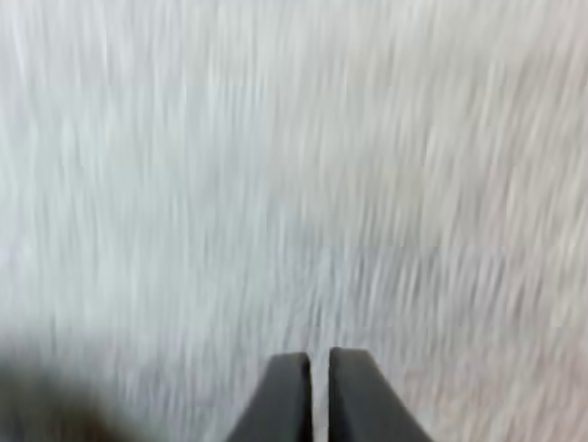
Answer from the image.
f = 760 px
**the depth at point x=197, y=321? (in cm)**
18.6 cm from the camera.

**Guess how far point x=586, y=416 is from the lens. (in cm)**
16.2 cm.

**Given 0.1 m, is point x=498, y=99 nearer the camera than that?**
No.

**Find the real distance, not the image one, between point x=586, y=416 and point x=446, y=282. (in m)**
approx 0.040 m

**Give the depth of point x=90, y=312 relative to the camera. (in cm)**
Somewhere near 19.3 cm.

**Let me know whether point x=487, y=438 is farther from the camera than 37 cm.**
No.

